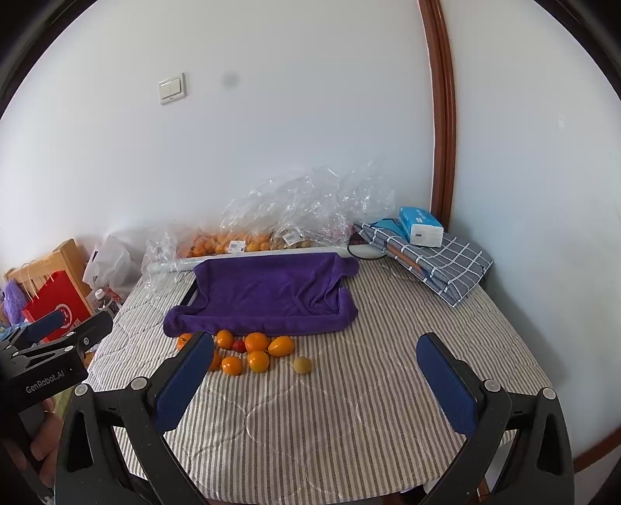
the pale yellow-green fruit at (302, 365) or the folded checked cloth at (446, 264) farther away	folded checked cloth
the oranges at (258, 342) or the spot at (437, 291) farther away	spot at (437, 291)
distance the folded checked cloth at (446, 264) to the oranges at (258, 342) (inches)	17
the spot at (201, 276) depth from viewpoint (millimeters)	521
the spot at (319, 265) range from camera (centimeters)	54
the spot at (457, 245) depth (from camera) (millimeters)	559
